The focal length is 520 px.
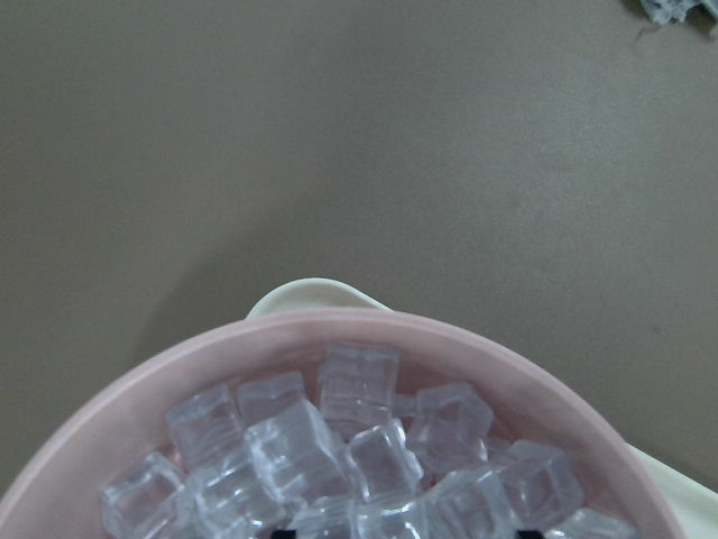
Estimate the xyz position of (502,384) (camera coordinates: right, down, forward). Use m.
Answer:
(0.045, 0.037, 0.164)

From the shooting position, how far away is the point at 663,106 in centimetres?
27.2

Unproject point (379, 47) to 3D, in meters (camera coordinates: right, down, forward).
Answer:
(0.010, -0.115, 0.272)

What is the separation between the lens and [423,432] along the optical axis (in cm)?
17.9

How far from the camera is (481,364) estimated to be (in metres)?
0.160

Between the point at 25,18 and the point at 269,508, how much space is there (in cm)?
27.2

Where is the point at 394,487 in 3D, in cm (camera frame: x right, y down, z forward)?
(1.1, 7.2, 16.9)

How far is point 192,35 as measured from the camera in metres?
0.269

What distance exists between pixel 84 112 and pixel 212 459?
18.8 cm

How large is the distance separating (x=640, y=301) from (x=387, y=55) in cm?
17.8

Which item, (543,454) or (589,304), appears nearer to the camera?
(543,454)

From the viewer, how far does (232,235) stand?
25.2cm

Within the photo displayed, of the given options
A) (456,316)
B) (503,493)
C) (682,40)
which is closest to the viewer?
(503,493)

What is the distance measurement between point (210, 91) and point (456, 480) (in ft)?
0.703

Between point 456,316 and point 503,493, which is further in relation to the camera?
point 456,316

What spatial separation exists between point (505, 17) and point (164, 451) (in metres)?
0.265

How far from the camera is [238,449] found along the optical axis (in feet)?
0.572

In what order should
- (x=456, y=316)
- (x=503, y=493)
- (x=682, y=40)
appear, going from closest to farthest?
1. (x=503, y=493)
2. (x=456, y=316)
3. (x=682, y=40)

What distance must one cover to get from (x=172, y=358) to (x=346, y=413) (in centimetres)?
6.2

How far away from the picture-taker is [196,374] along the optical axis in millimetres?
164

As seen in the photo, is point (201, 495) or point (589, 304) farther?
point (589, 304)

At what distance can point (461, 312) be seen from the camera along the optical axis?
9.82 inches

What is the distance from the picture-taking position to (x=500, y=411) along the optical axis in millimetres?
179
